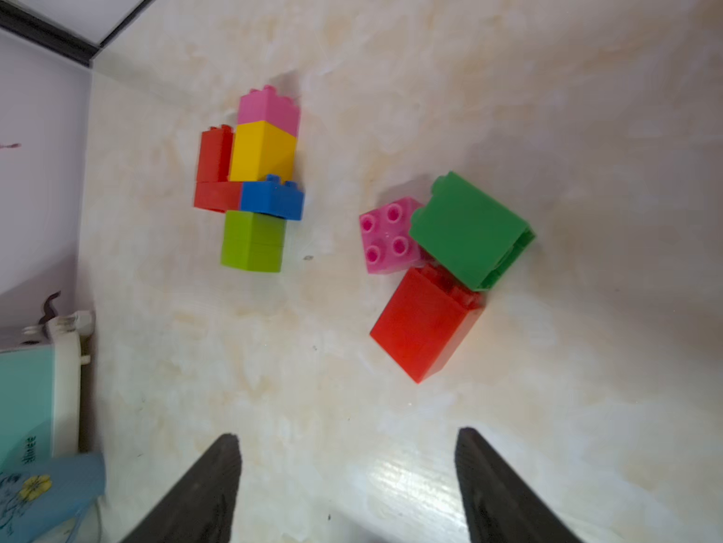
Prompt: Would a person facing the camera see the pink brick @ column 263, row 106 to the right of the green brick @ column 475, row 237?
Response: yes

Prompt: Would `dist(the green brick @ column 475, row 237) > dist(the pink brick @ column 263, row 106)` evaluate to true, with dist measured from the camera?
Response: no

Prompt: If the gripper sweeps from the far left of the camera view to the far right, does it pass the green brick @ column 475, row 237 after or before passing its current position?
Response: after

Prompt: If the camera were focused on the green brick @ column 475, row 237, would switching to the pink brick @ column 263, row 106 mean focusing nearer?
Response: no

